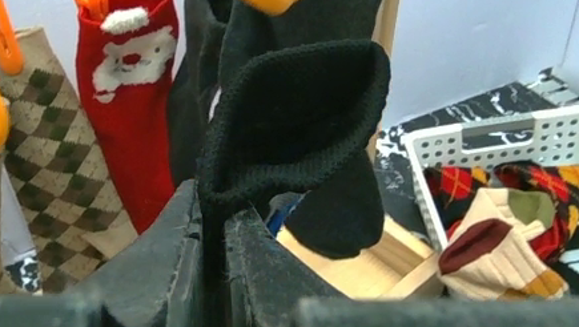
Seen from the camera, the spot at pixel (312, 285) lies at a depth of 9 centimetres.
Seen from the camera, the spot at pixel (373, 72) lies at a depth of 15 centimetres.
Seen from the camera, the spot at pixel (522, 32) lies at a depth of 84 centimetres.
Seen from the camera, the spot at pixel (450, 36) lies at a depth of 79 centimetres.
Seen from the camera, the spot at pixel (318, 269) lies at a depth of 63 centimetres.
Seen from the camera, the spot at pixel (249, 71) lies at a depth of 14 centimetres.
